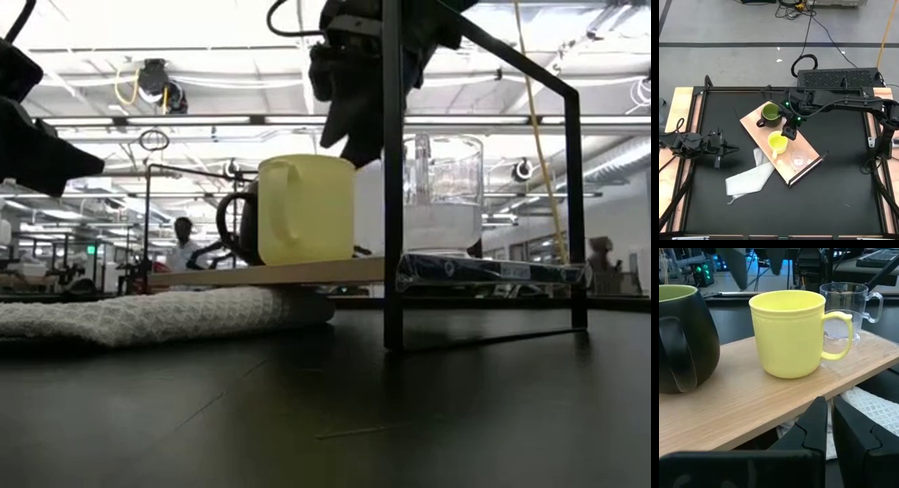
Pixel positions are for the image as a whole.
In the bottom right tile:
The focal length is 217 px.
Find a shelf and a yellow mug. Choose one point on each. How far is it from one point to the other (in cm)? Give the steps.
Shelf: at (727, 408), depth ≈ 23.2 cm
Yellow mug: at (791, 332), depth ≈ 24.0 cm
Offset in the image plane ≈ 10.7 cm
Depth offset = 24.0 - 23.2 = 0.8 cm
Distance = sqrt(offset in the image plane^2 + depth offset^2) = sqrt(10.7^2 + 0.8^2) = 10.7 cm
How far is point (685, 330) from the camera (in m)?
0.21
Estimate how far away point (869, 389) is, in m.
0.32
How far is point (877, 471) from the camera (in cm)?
5.1
